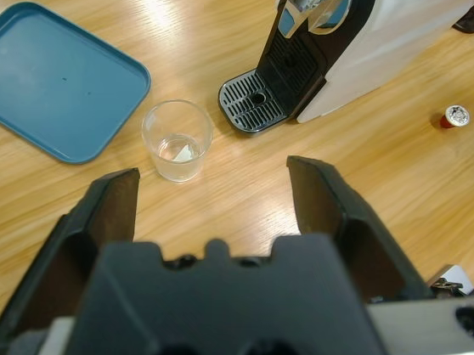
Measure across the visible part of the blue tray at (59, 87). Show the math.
Real size ≈ 17.3 cm
Edges: (16, 132), (79, 27)
Apparent size = sqrt((79 - 16)^2 + (132 - 27)^2) = 122 px
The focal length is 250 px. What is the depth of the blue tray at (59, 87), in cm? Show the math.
Depth = focal length * real size / apparent size = 250 * 17.3 / 122 = 35.5 cm
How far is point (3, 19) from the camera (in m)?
0.347
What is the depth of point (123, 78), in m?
0.352
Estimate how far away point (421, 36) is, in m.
0.270
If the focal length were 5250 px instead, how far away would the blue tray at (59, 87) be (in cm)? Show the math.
Depth = focal length * real size / apparent size = 5250 * 17.3 / 122 = 744.5 cm
